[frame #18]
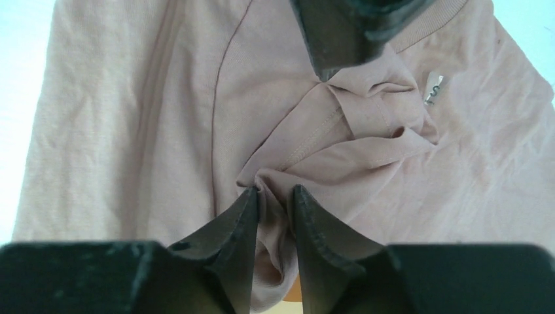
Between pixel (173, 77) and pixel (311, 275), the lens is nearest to pixel (311, 275).
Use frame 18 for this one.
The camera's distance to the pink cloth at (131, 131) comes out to 0.14 m.
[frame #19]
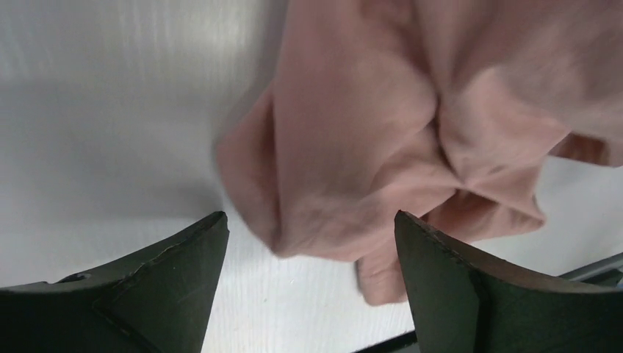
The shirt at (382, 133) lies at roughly 0.12 m from the camera.
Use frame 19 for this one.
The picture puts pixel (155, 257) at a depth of 0.09 m.
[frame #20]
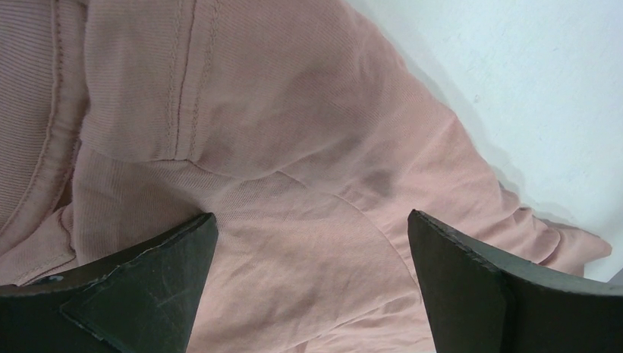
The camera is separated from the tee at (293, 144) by 0.14 m.
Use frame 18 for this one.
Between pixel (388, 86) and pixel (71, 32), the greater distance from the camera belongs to pixel (388, 86).
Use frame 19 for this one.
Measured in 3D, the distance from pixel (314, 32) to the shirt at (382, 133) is 0.04 m.
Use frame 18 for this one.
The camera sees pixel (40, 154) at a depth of 0.13 m.
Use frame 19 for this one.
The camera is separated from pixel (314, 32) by 0.10 m.
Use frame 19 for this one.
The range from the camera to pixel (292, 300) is 0.19 m.
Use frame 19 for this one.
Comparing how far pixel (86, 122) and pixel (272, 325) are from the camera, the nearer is pixel (86, 122).
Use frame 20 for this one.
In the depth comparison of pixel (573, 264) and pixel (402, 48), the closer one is pixel (402, 48).
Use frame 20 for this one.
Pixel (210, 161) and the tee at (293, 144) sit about 0.03 m from each other.
